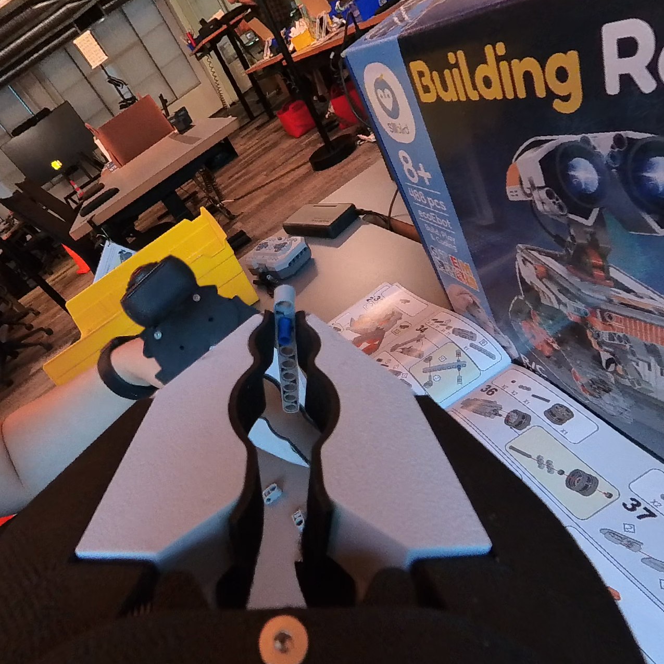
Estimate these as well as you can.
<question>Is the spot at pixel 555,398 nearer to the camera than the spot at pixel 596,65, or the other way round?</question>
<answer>spot at pixel 596,65</answer>
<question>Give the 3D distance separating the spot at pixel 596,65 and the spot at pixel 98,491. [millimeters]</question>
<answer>164</answer>
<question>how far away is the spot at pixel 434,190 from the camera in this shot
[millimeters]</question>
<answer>258</answer>
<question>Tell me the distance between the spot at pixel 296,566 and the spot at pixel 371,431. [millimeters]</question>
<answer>230</answer>
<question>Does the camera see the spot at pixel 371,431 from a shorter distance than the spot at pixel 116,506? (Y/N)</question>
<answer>N</answer>
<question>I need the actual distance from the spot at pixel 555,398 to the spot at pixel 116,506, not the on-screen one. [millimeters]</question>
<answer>275</answer>
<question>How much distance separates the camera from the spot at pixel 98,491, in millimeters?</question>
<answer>68</answer>
